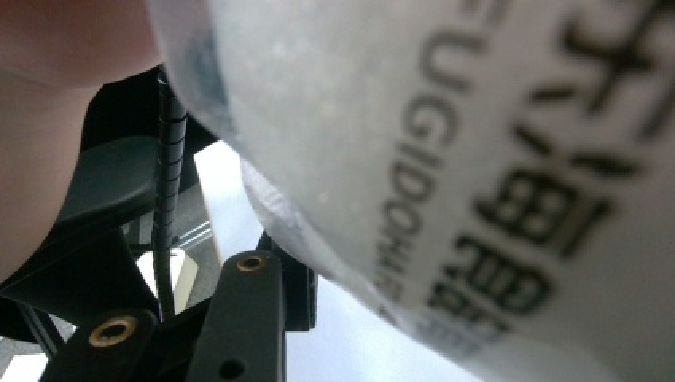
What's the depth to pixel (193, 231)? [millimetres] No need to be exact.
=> 1261 millimetres, roughly.
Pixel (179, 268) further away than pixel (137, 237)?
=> no
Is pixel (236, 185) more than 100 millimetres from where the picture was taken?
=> yes
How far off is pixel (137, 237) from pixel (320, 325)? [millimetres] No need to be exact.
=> I'd say 1361 millimetres.
